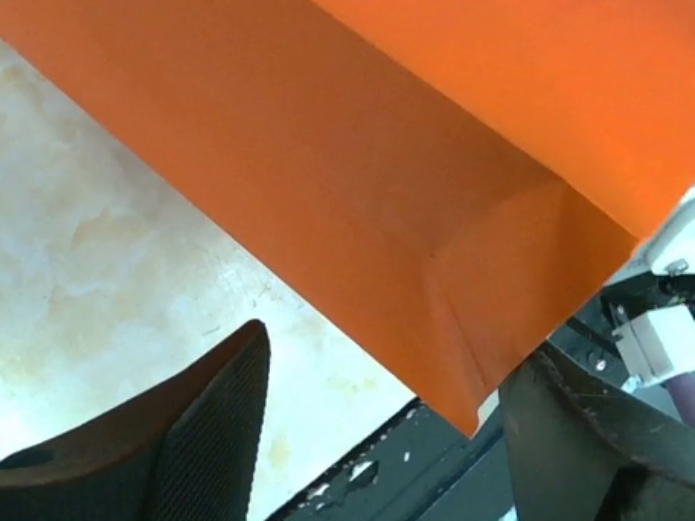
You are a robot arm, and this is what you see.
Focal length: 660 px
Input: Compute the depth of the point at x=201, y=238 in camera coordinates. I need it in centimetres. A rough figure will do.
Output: 33 cm
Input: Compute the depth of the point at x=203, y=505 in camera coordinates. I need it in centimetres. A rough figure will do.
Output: 9 cm
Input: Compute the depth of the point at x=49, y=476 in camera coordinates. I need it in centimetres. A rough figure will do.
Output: 6 cm
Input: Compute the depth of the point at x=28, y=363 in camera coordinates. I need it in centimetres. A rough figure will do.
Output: 29 cm
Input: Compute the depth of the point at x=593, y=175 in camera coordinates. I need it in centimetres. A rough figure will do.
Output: 9 cm
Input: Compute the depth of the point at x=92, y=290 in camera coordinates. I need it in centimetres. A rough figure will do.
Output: 30 cm
